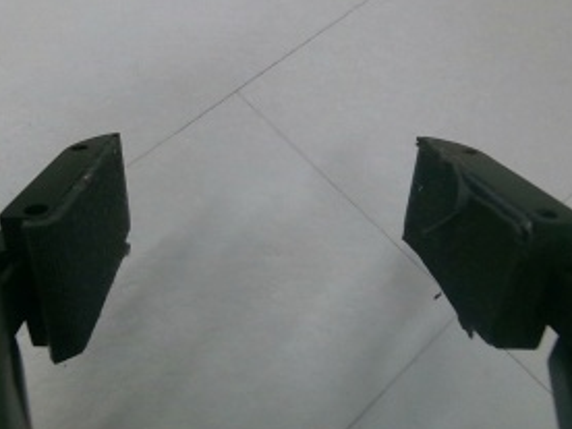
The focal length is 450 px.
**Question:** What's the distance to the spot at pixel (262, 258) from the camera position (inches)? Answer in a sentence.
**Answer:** The camera is separated from the spot at pixel (262, 258) by 4.9 in.

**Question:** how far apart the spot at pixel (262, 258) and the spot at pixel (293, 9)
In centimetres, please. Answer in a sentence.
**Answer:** The direct distance between the spot at pixel (262, 258) and the spot at pixel (293, 9) works out to 9.3 cm.

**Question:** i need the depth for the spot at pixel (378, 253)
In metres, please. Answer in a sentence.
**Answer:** The camera is separated from the spot at pixel (378, 253) by 0.128 m.

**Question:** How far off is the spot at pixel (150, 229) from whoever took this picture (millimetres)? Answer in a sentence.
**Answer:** Seen from the camera, the spot at pixel (150, 229) lies at a depth of 124 mm.

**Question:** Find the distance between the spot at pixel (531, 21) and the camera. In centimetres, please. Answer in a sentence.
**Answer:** The estimated depth of the spot at pixel (531, 21) from the camera is 16.7 cm.

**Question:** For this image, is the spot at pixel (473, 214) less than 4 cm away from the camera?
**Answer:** No

